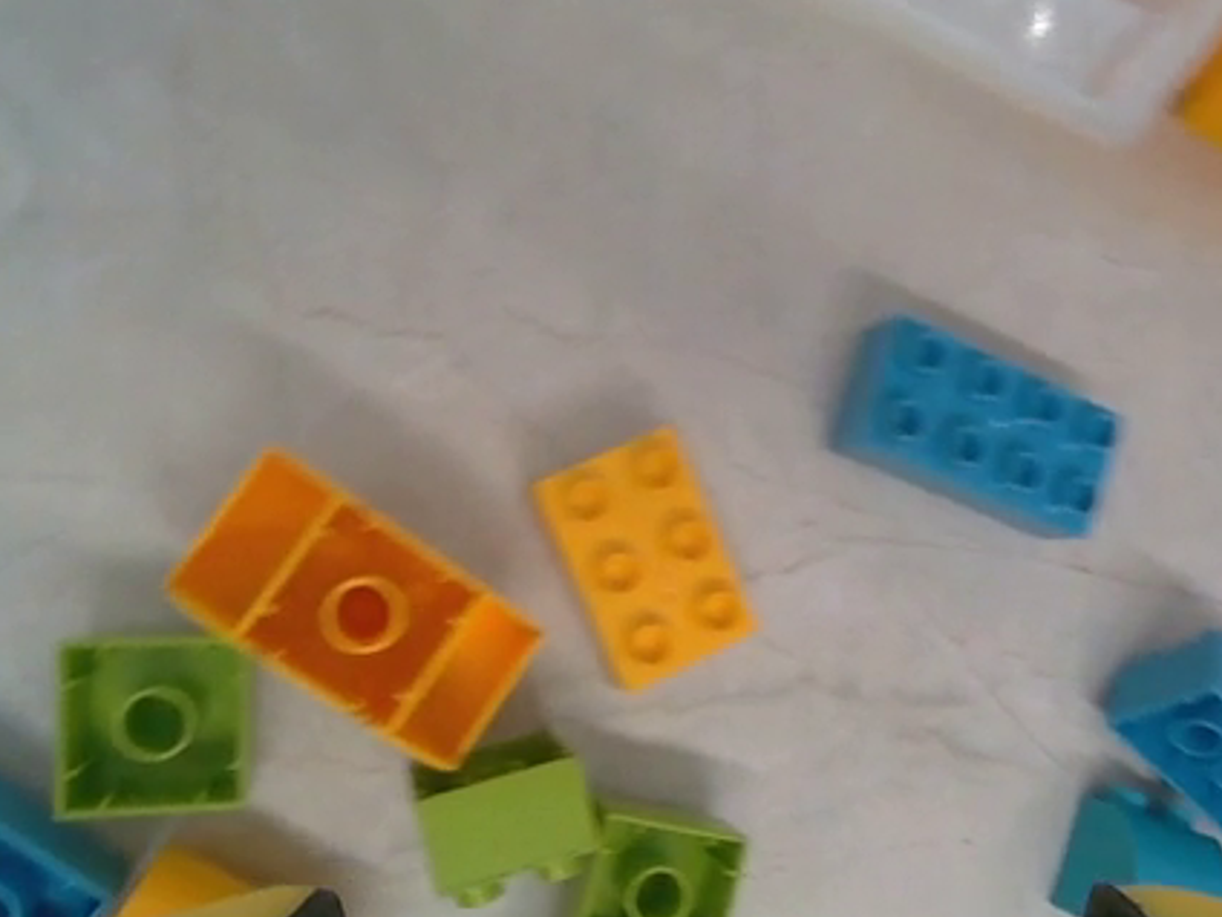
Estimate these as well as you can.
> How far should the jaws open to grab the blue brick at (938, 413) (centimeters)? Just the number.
3
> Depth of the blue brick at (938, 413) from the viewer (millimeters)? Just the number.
255
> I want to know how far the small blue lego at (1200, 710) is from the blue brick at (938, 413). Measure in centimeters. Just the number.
10
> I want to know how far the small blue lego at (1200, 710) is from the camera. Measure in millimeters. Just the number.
268
